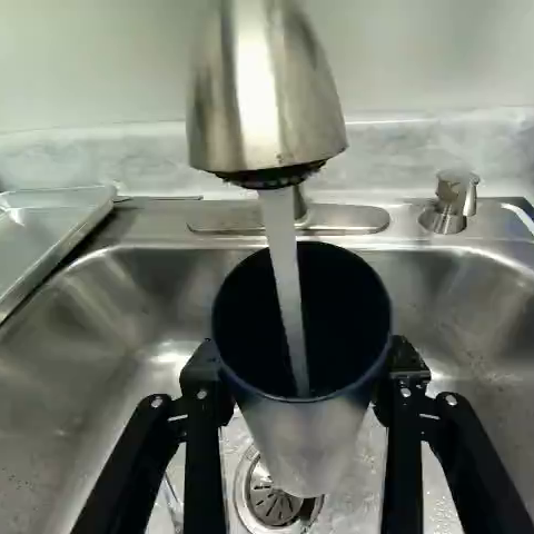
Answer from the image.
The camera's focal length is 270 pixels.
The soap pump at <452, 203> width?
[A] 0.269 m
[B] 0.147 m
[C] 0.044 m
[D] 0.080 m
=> C
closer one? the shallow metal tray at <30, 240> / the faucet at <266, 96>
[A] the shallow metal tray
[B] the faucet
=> B
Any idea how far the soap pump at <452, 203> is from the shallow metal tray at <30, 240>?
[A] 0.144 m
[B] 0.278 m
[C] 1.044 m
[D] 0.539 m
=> D
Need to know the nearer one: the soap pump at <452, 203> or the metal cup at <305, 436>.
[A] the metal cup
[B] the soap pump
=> A
